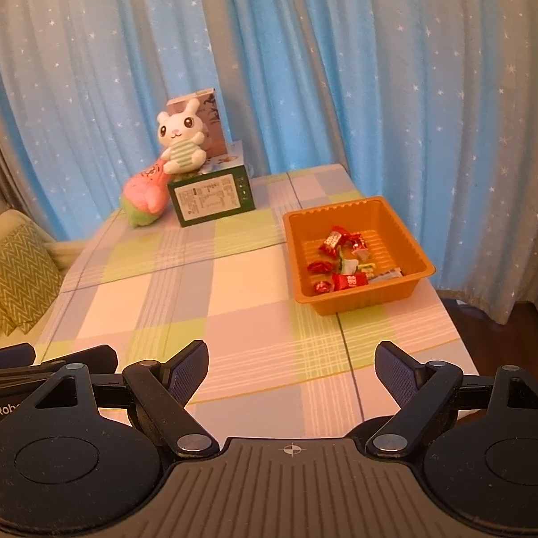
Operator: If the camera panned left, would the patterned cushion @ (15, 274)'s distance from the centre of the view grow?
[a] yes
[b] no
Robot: b
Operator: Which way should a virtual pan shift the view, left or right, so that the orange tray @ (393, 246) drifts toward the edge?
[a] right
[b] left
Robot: b
